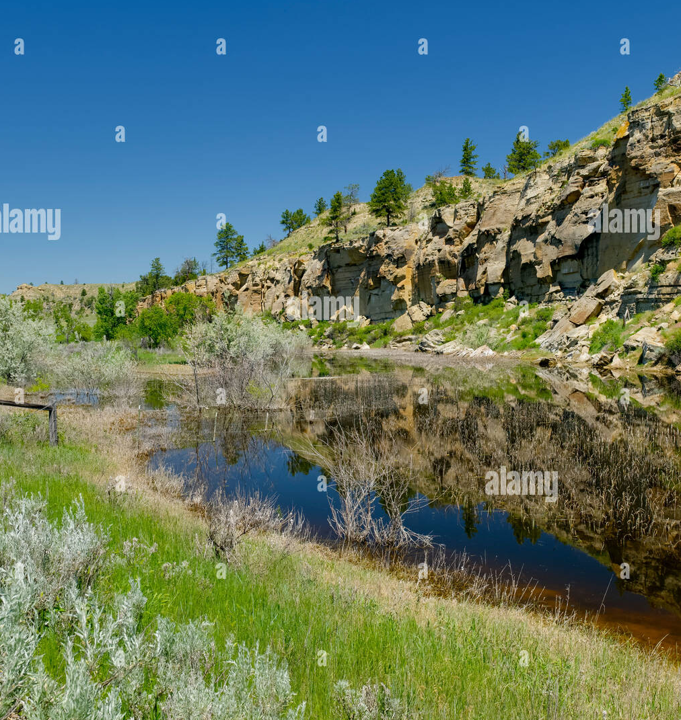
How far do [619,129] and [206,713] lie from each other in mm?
50924

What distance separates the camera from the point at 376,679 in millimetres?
3822

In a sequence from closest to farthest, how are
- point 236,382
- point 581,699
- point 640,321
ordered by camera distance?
point 581,699 < point 236,382 < point 640,321

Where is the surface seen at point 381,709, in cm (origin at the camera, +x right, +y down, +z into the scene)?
(24, 205, 318)

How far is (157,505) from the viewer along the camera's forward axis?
9035 millimetres

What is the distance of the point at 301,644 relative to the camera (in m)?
4.26

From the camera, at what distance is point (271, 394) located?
22.6 meters

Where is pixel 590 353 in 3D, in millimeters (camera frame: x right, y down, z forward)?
(16616, -445, 35743)

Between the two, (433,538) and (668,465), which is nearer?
(433,538)

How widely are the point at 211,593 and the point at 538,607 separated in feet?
14.2

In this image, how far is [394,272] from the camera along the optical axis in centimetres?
6622

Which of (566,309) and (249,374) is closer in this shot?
(249,374)

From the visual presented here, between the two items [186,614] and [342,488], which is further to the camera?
[342,488]

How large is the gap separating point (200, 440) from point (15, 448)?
6649mm

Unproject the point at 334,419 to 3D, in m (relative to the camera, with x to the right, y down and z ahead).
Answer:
(-0.24, 2.15, 19.25)

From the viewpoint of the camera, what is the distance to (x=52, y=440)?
12.1m

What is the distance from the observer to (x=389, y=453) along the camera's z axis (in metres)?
13.1

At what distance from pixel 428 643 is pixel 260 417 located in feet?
53.8

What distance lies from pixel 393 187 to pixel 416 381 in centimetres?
5008

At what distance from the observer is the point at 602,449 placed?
1327 cm

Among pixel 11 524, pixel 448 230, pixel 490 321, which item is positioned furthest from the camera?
pixel 448 230

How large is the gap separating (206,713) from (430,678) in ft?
6.96

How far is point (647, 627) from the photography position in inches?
260
